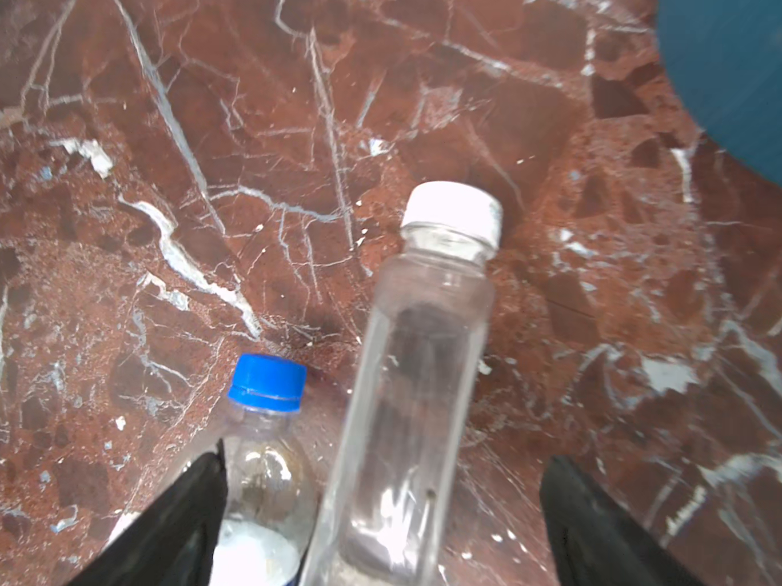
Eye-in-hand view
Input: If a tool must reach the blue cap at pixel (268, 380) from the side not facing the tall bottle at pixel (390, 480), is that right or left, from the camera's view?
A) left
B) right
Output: A
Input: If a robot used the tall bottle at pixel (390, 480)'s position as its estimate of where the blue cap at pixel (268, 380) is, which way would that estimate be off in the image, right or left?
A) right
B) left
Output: A
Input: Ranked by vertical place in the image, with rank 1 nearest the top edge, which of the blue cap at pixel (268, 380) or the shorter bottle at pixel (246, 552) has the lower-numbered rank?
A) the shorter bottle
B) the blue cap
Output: B
